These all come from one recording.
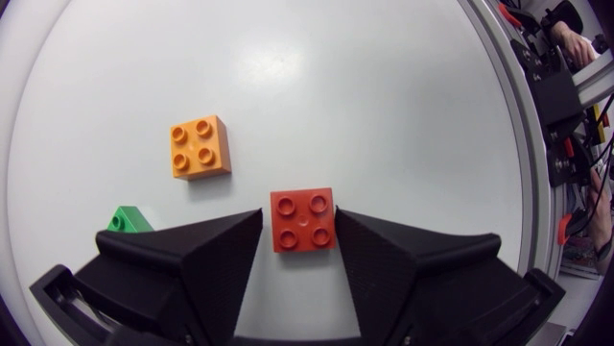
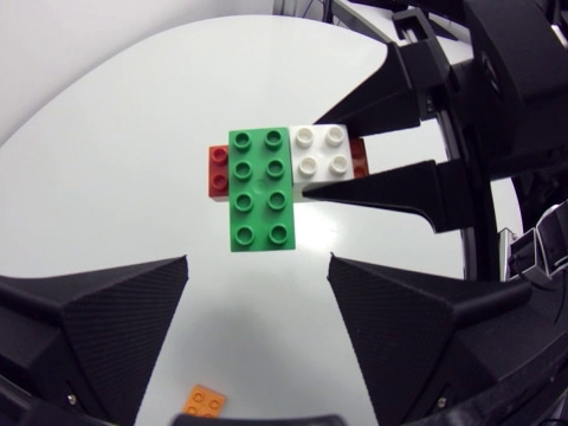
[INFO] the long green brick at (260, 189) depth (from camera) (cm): 13
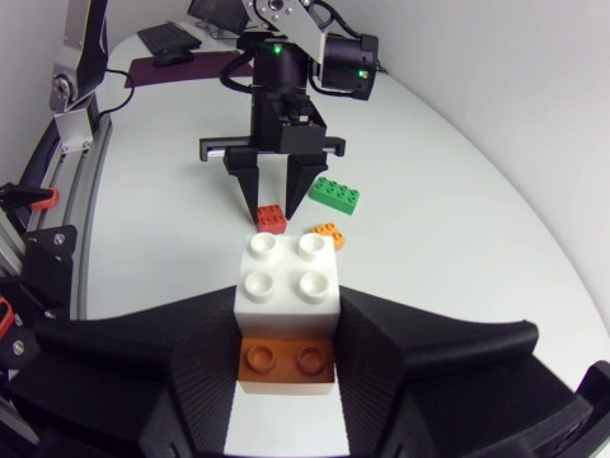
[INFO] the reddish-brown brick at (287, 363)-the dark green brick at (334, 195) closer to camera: reddish-brown brick
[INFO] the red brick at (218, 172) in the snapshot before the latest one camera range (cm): 15
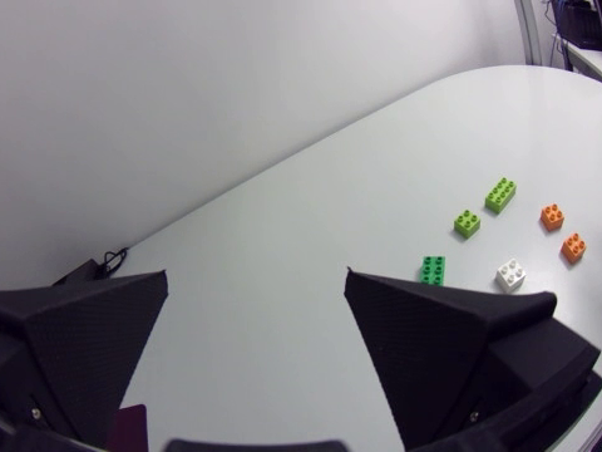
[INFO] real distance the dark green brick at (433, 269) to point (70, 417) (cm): 38
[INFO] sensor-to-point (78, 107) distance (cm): 49
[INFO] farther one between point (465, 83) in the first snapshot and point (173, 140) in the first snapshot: point (465, 83) in the first snapshot
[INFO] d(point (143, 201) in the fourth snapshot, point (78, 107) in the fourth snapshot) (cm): 32
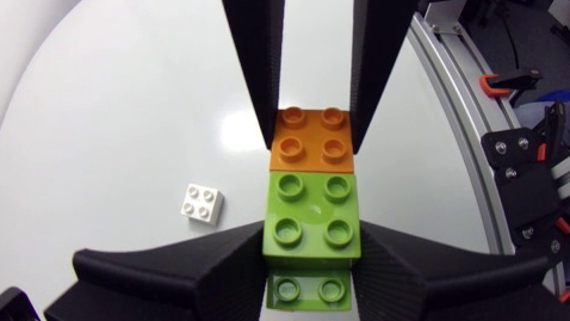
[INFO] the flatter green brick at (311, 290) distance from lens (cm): 9
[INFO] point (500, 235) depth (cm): 19
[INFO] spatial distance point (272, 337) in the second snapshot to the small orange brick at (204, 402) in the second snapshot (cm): 10
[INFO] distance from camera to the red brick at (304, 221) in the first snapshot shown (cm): 11
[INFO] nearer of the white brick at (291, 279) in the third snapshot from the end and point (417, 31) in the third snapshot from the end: white brick at (291, 279) in the third snapshot from the end
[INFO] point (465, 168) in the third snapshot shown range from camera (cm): 58
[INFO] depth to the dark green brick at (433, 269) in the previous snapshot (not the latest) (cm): 35
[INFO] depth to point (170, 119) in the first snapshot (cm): 14
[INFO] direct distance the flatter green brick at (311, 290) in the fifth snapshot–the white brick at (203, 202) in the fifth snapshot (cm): 17
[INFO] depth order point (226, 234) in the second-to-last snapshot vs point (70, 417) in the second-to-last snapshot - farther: point (226, 234) in the second-to-last snapshot
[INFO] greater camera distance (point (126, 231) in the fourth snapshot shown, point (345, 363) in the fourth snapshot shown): point (126, 231) in the fourth snapshot shown
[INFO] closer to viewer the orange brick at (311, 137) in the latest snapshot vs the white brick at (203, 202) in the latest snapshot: orange brick
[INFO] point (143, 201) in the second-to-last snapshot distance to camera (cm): 70
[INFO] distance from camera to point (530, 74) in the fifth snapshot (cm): 21
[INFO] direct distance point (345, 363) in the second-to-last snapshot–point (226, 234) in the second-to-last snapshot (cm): 40
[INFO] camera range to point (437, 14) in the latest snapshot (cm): 28
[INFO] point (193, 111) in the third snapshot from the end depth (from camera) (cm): 50
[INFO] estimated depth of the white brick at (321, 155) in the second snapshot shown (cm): 13
